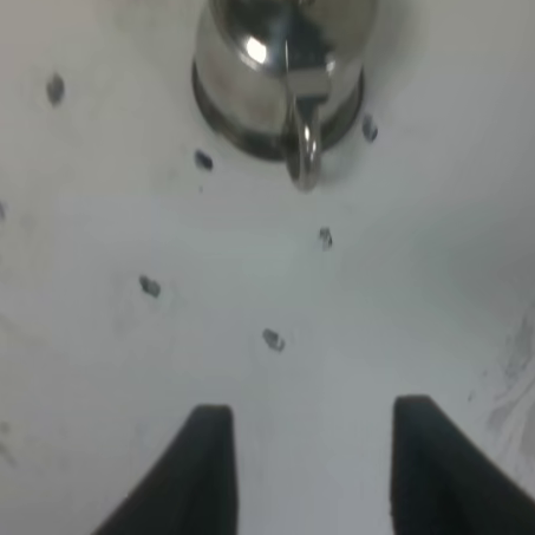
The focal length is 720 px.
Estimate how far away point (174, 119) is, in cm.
38.9
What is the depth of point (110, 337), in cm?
36.7
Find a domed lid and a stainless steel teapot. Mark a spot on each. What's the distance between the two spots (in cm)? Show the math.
Domed lid: pixel (272, 12), depth ≈ 29.7 cm
Stainless steel teapot: pixel (282, 33), depth ≈ 29.8 cm
Offset across the image ≈ 0.9 cm
Depth offset = 29.8 − 29.7 = 0.1 cm
Straight-line distance = √(offset across the image² + depth offset²) = √(0.9² + 0.1²) = 0.9 cm
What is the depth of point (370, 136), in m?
0.400
